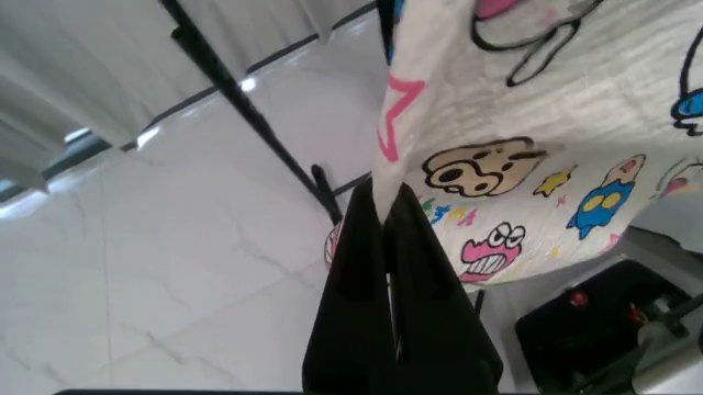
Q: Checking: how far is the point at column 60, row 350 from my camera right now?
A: In camera coordinates, the point at column 60, row 350 has a depth of 118.2 cm.
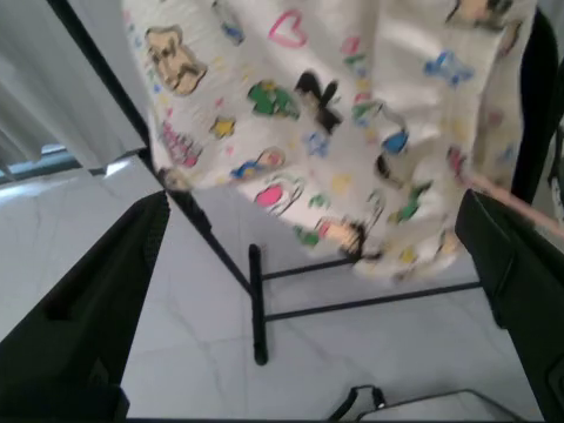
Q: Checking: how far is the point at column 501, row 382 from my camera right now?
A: In camera coordinates, the point at column 501, row 382 has a depth of 100.6 cm.
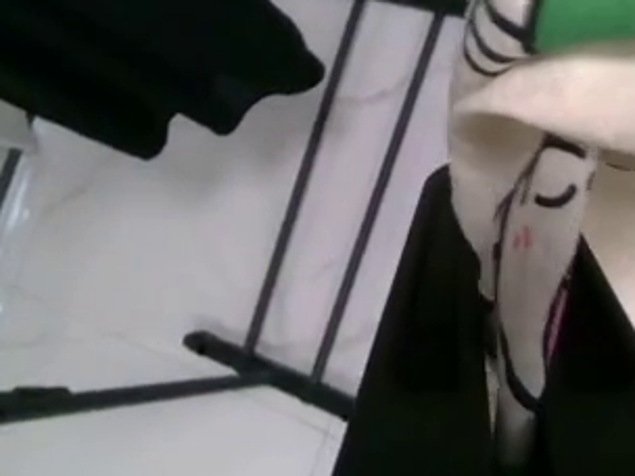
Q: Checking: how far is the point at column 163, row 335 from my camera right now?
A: In camera coordinates, the point at column 163, row 335 has a depth of 135.8 cm.
